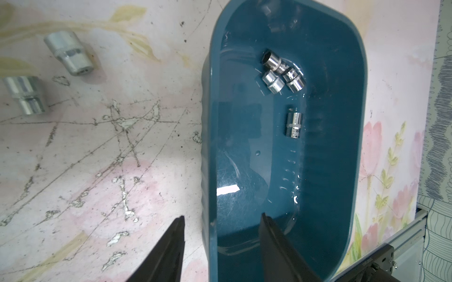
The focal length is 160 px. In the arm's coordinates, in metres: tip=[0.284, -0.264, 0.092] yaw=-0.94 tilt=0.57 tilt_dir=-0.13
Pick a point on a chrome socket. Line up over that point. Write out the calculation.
Chrome socket: at (63, 43)
Where the gripper would land: (216, 216)
Offset right in the image: about -0.089 m
Offset up in the image: about 0.108 m
Image right, in the arm's axes = (cos(yaw), sin(yaw)) = (cos(-0.94), sin(-0.94)) = (0.590, -0.808)
Image up, in the arm's axes = (-sin(yaw), cos(yaw)) = (0.808, 0.590)
Move = offset right * image right + offset up * image up = -0.089 * (0.590, -0.808) + 0.108 * (0.808, 0.590) = (0.035, 0.136) m
Goal = tip + move = (0.284, -0.264) + (0.035, 0.136) = (0.319, -0.128) m
Length of the move = sqrt(0.035^2 + 0.136^2) = 0.140 m
Lined up to begin with (within 0.02 m)? 0.140 >= 0.02, so no
